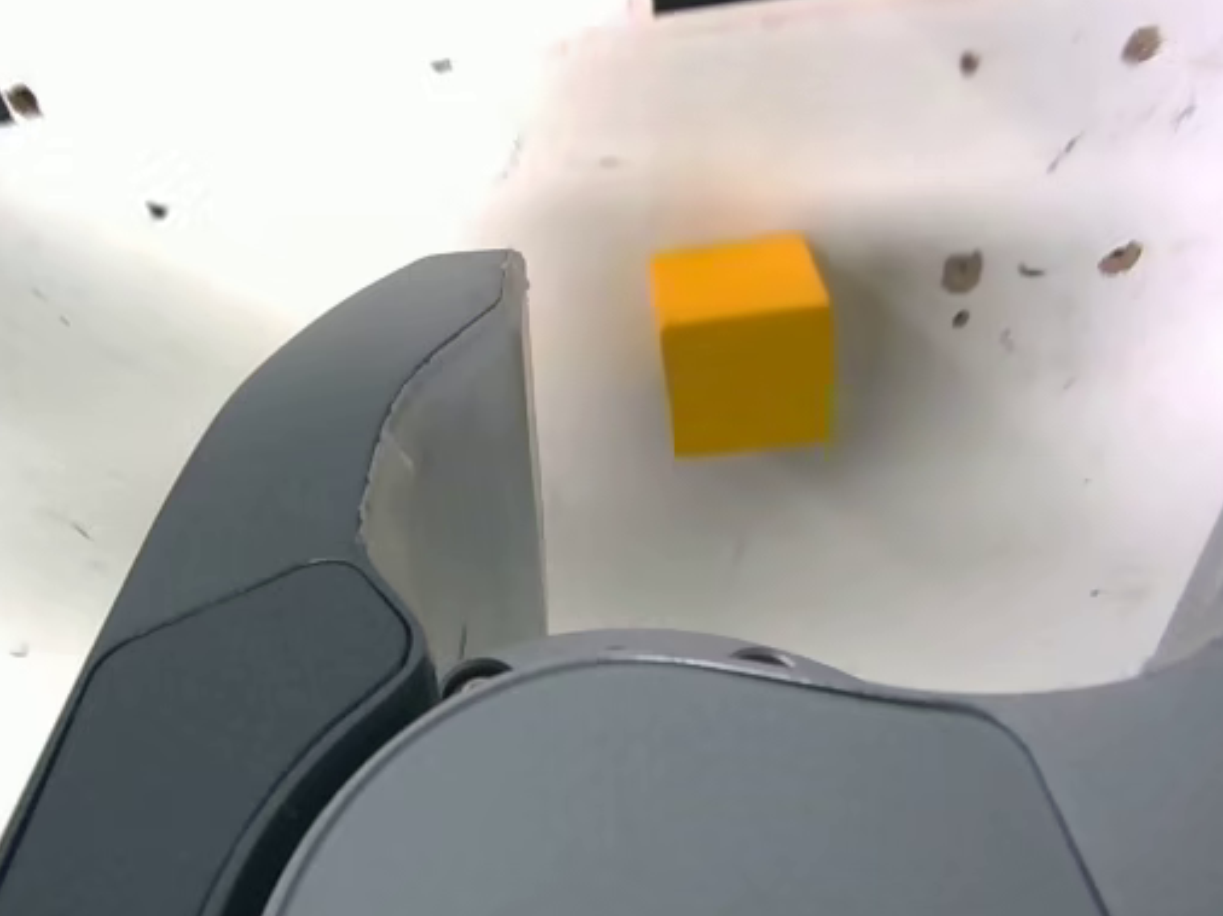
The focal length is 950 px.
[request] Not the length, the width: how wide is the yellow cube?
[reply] Around 0.038 m, I'd say.
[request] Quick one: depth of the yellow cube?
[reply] I'd say 0.213 m.
